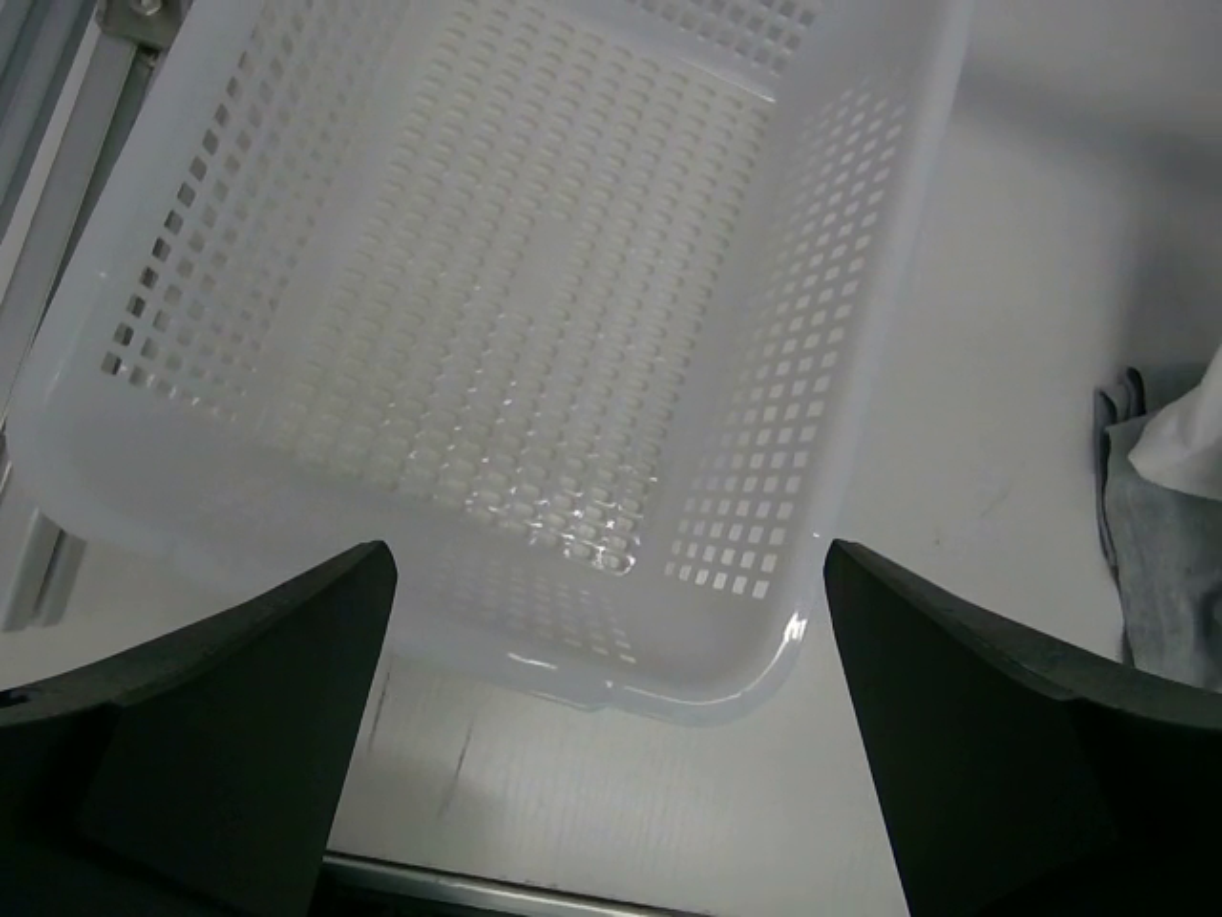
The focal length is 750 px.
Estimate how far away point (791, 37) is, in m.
0.367
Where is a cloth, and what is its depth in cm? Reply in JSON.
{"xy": [1159, 535], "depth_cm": 42.0}
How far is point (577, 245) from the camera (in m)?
0.366
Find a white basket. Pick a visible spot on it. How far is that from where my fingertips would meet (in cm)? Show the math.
Where the fingertips would meet: at (607, 556), depth ~ 14.9 cm
White basket: at (510, 291), depth ~ 35.7 cm
Ahead = object depth - fingertip depth = 35.7 - 14.9 = 20.8 cm
Right of the fingertips ~ -4.8 cm
Down from the fingertips ~ -10.2 cm
Straight-line distance = sqrt(ahead**2 + right**2 + down**2) = sqrt(20.8**2 + (-4.8)**2 + (-10.2)**2) = 23.7 cm
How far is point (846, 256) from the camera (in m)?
0.305
